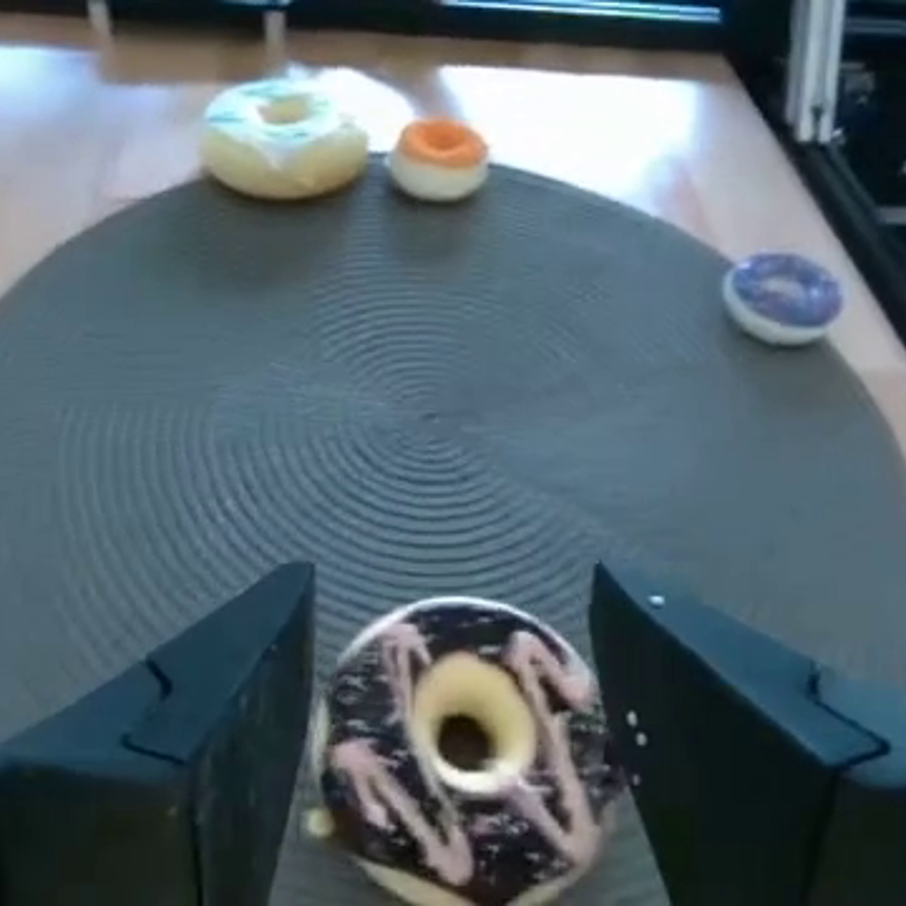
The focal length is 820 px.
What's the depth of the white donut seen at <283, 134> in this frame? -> Roughly 40.1 cm.
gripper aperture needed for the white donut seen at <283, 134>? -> It's about 8.2 cm across.
